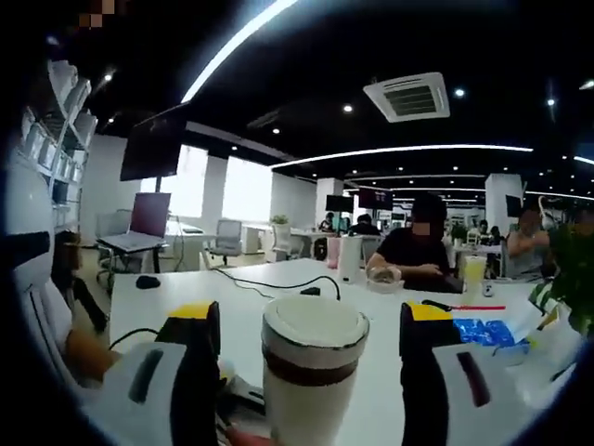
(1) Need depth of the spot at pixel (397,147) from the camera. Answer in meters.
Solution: 3.6
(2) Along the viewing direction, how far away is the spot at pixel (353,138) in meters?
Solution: 4.1
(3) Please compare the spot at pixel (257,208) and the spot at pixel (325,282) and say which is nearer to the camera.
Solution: spot at pixel (325,282)
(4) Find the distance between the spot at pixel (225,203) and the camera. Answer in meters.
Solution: 4.9
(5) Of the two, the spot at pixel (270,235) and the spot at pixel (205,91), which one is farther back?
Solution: spot at pixel (270,235)
